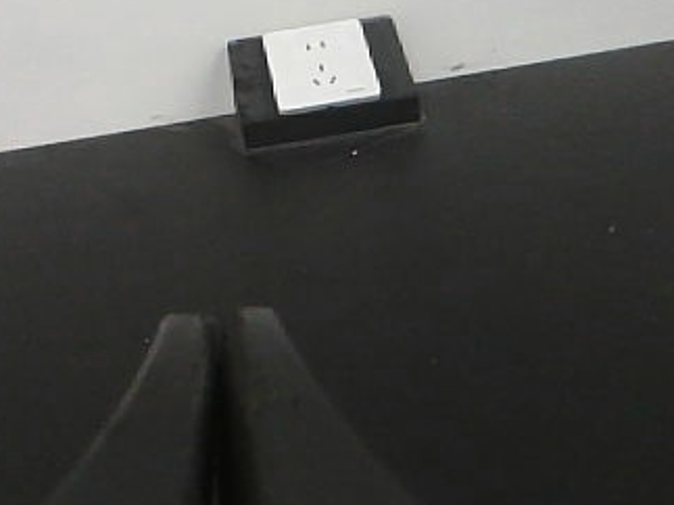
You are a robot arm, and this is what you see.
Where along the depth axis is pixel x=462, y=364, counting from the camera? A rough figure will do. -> Pixel x=462, y=364 sits about 55 centimeters away.
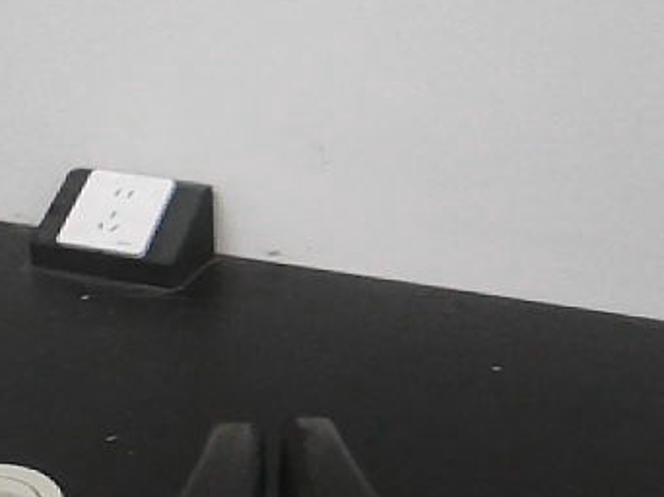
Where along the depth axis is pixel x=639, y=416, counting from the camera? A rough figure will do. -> Pixel x=639, y=416 sits about 66 centimeters away.
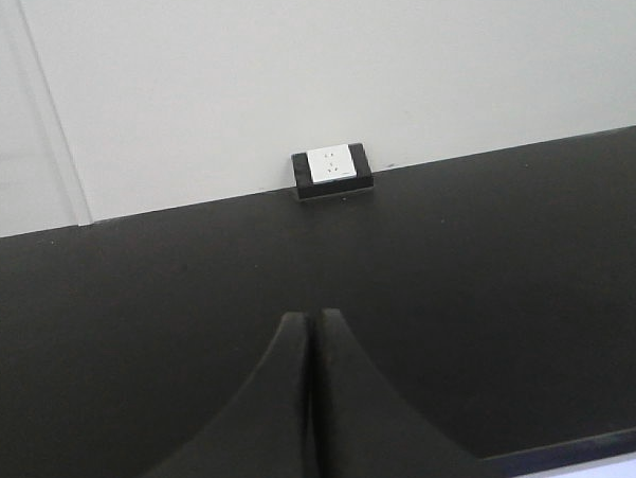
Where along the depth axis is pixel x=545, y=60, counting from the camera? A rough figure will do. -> Pixel x=545, y=60 sits about 102 centimeters away.
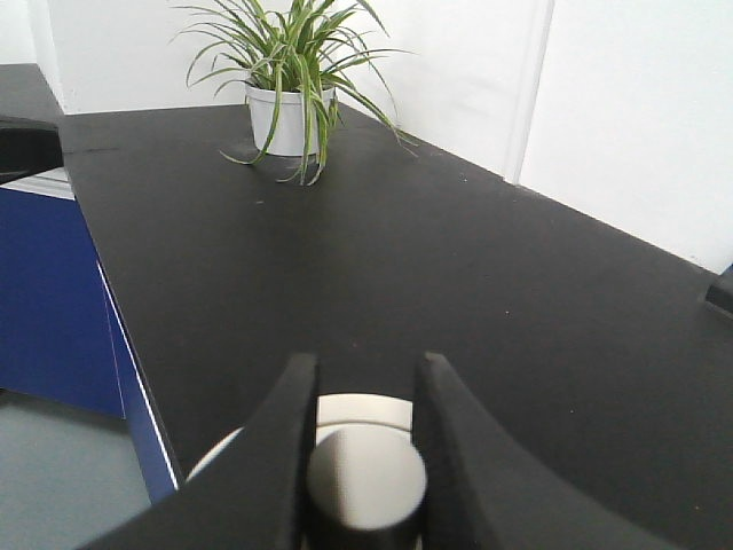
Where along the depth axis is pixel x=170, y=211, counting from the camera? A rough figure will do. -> Pixel x=170, y=211 sits about 86 centimeters away.
